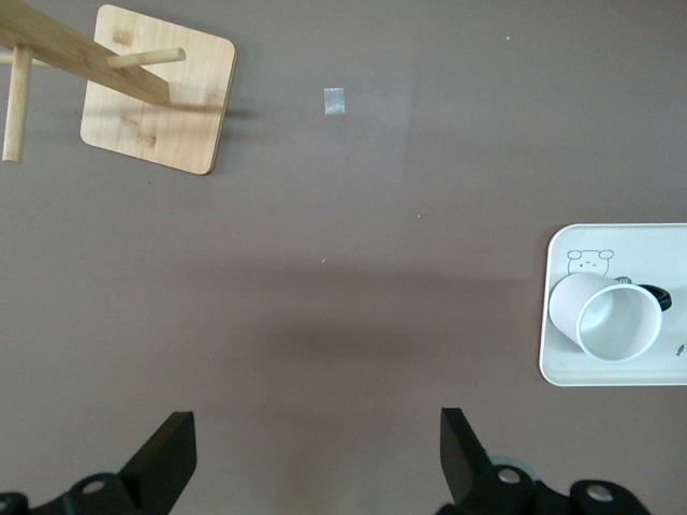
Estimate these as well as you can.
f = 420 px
Measured in 3D, the distance from point <377, 222> to point <412, 260> is 6.7 cm.
Measured in 3D, the distance from point <126, 458> to point <322, 485> is 28.5 cm.
Measured in 3D, the distance from point <501, 47> to point <344, 446> is 55.5 cm.
In this image, the depth of point <412, 260> is roughly 53.4 cm.
The z-distance from the camera to point <309, 455> is 58.9 cm.
The distance between the camera and point <126, 458> comes out to 59.1 cm.
From the lens, point <344, 446> is about 58.6 cm away.
